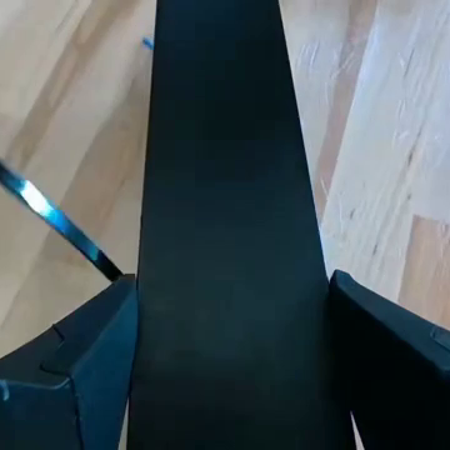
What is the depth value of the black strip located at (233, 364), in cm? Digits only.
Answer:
8.5
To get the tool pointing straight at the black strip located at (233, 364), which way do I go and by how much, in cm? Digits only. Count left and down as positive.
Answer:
0.3, 0.1
